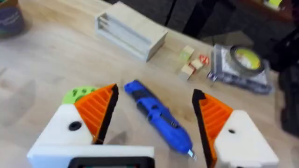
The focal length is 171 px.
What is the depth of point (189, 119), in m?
0.429
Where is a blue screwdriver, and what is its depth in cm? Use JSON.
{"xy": [159, 116], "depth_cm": 36.8}
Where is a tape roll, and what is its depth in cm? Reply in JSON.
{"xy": [245, 61], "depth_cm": 54.5}
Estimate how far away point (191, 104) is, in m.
0.454
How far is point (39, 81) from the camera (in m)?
0.391
